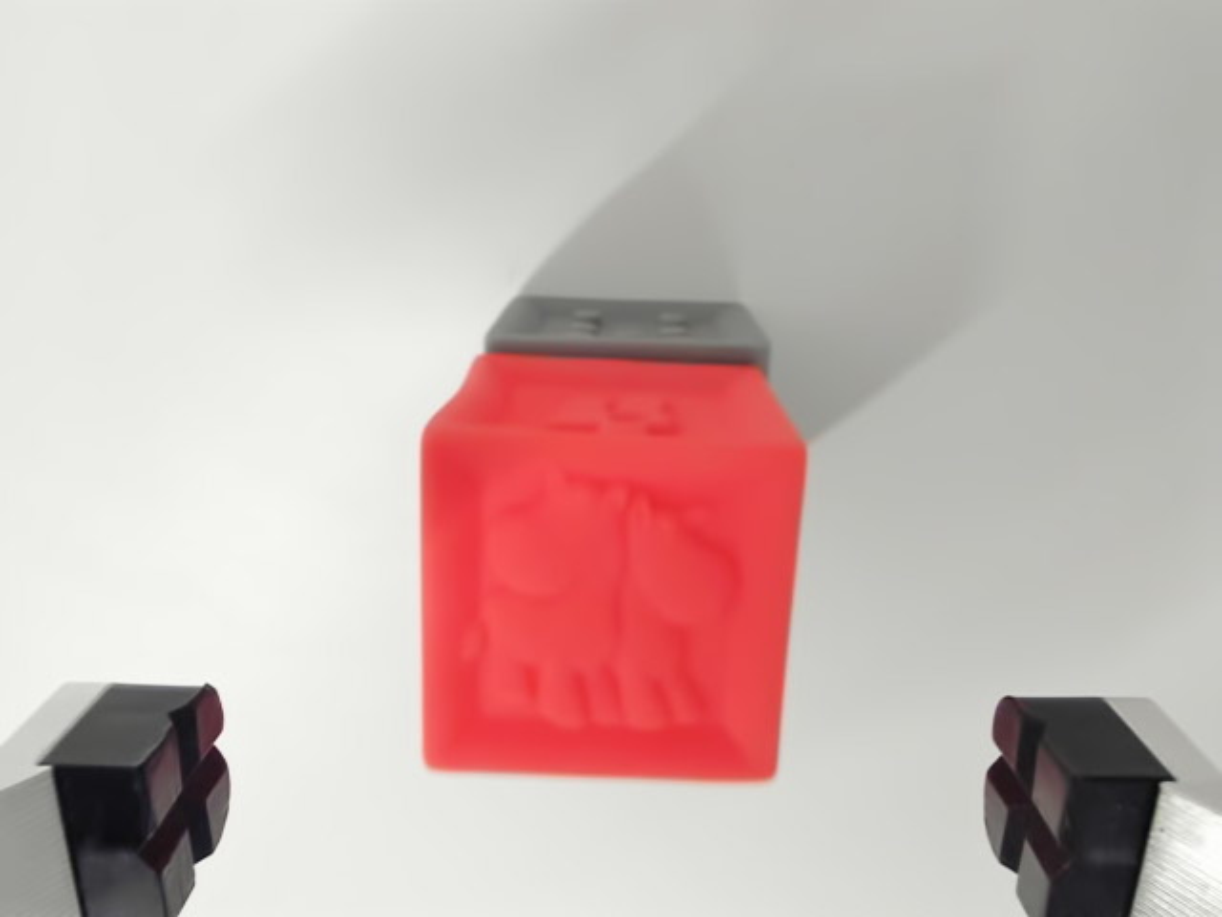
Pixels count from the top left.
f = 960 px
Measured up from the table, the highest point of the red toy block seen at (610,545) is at 10.5 cm.
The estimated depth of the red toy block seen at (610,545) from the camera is 13.9 cm.
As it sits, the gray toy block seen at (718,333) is 5.2 cm tall.
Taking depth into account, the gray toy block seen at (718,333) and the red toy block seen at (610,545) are 7.4 cm apart.
